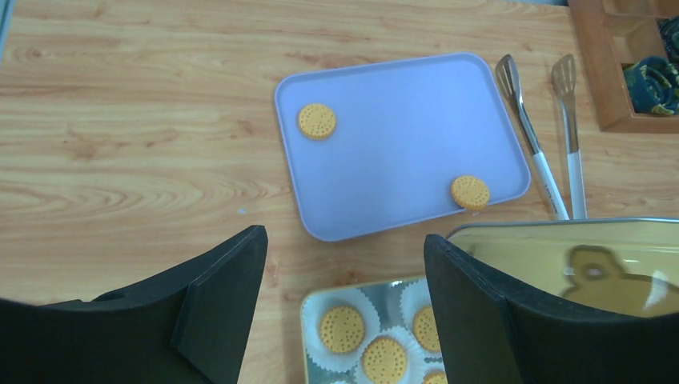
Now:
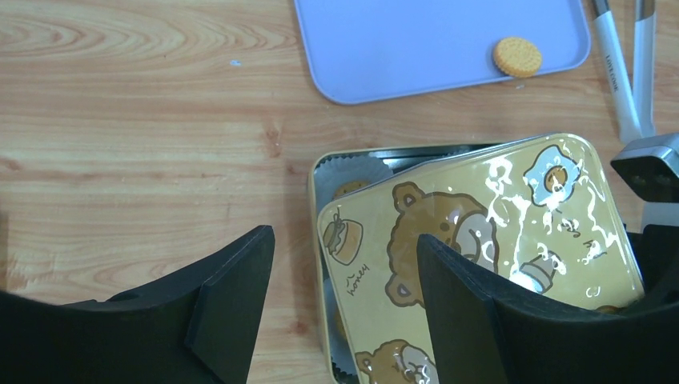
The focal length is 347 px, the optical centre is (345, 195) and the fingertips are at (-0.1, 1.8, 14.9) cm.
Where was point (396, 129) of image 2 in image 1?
[373, 257]
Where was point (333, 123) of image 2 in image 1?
[320, 256]
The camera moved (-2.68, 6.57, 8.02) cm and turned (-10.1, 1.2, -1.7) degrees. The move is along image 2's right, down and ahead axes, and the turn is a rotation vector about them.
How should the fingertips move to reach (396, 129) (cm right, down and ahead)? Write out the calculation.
Same point in image 1: (373, 257)
Lens distortion: small
Without the rotation = (373, 257) rotated by (10.1, -1.2, 1.7) degrees = (364, 196)
Shift in y = 196 - 129 = 67 px
Pixels from centre = 196 - 195 = 1 px
Depth = (focal length × move down - pixels from centre × move ahead) / shift = (347 × 6.57 - 1 × 8.02) / 67 = (2279.79 - 8.02) / 67 = 2271.77 / 67 = 33.9 cm
Right of the camera = (x - centre x) × depth / focal length = (396 - 345) × 33.9 / 347 = 5.0 cm
Down from the camera = (y - centre y) × depth / focal length = (129 - 195) × 33.9 / 347 = -6.4 cm
Offset = (right, down, depth) - fingertips = (5.0, -6.4, 33.9) - (-0.1, 1.8, 14.9) = (5.1, -8.2, 19.0) cm
Between the fingers? no
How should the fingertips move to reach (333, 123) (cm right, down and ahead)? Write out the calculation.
Same point in image 1: (320, 256)
Lens distortion: small
Without the rotation = (320, 256) rotated by (10.1, -1.2, 1.7) degrees = (312, 193)
Shift in y = 193 - 123 = 70 px
Pixels from centre = 193 - 195 = -2 px
Depth = (focal length × move down - pixels from centre × move ahead) / shift = (347 × 6.57 - (-2) × 8.02) / 70 = (2279.79 - (-16.04)) / 70 = 2295.83 / 70 = 32.8 cm
Right of the camera = (x - centre x) × depth / focal length = (333 - 345) × 32.8 / 347 = -1.1 cm
Down from the camera = (y - centre y) × depth / focal length = (123 - 195) × 32.8 / 347 = -6.8 cm
Offset = (right, down, depth) - fingertips = (-1.1, -6.8, 32.8) - (-0.1, 1.8, 14.9) = (-1.0, -8.6, 17.9) cm
Between the fingers? no
